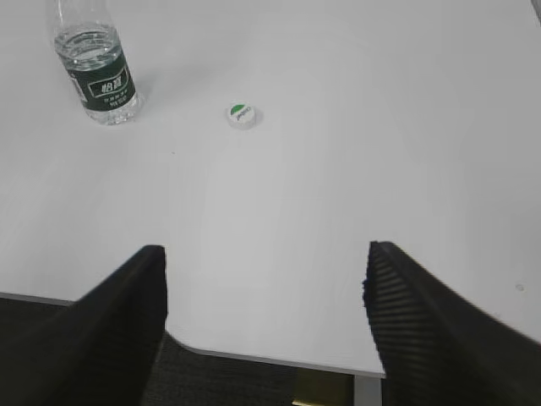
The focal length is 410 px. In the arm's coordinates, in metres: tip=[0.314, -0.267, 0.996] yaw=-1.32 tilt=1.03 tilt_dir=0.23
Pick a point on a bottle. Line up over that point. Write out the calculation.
Bottle: at (83, 33)
Spot straight below the gripper: (250, 396)
Error right in the picture: about -0.155 m
Error up in the picture: about 0.279 m
Picture right, in the arm's axes = (cos(yaw), sin(yaw)) = (cos(-1.32), sin(-1.32)) = (0.248, -0.969)
Picture up, in the arm's axes = (-sin(yaw), cos(yaw)) = (0.969, 0.248)
Move = error right * picture right + error up * picture up = -0.155 * (0.248, -0.969) + 0.279 * (0.969, 0.248) = (0.232, 0.219) m
Goal = tip + move = (0.314, -0.267) + (0.232, 0.219) = (0.546, -0.048) m
Length of the move = sqrt(0.232^2 + 0.219^2) = 0.319 m
Lined up already (within 0.02 m)? 0.319 >= 0.02, so no
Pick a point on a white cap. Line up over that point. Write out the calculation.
White cap: at (241, 114)
Spot straight below the gripper: (250, 396)
Error right in the picture: about -0.014 m
Error up in the picture: about 0.276 m
Picture right, in the arm's axes = (cos(yaw), sin(yaw)) = (cos(-1.32), sin(-1.32)) = (0.248, -0.969)
Picture up, in the arm's axes = (-sin(yaw), cos(yaw)) = (0.969, 0.248)
Move = error right * picture right + error up * picture up = -0.014 * (0.248, -0.969) + 0.276 * (0.969, 0.248) = (0.264, 0.082) m
Goal = tip + move = (0.314, -0.267) + (0.264, 0.082) = (0.578, -0.185) m
Length of the move = sqrt(0.264^2 + 0.082^2) = 0.276 m
Lined up already (within 0.02 m)? 0.276 >= 0.02, so no
